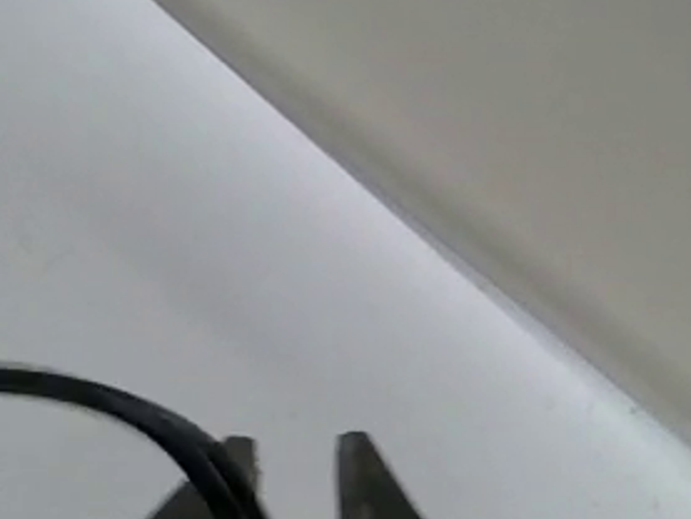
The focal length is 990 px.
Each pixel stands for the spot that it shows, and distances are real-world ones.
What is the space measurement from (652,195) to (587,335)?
0.129m

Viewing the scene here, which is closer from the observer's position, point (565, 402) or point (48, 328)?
point (48, 328)

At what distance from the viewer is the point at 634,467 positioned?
62.0 cm

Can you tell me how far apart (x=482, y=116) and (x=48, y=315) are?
28.6cm

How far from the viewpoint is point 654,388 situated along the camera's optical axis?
644mm

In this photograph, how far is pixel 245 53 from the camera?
2.342 ft

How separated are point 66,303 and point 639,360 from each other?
36.4 centimetres

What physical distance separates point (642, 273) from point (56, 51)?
41.4cm

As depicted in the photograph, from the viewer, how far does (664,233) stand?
57.1 centimetres

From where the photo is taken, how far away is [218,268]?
0.619 m

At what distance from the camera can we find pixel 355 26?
63.7 cm

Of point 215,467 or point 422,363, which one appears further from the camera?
point 422,363

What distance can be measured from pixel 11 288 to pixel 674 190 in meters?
0.382

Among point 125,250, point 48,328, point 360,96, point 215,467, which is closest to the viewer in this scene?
point 215,467

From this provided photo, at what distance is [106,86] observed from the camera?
0.675 meters

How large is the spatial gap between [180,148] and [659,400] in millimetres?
357

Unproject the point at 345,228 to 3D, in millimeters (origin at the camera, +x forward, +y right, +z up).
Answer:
(663, 0, 20)

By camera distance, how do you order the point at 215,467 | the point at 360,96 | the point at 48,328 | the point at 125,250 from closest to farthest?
1. the point at 215,467
2. the point at 48,328
3. the point at 125,250
4. the point at 360,96

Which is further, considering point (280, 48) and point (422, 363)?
point (280, 48)

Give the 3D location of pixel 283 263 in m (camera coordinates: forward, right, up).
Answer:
(0.634, -0.040, -0.003)

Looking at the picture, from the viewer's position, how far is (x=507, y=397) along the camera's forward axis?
2.045 feet

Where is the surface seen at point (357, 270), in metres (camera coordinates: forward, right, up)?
(0.647, 0.008, -0.008)

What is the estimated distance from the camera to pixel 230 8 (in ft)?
2.310
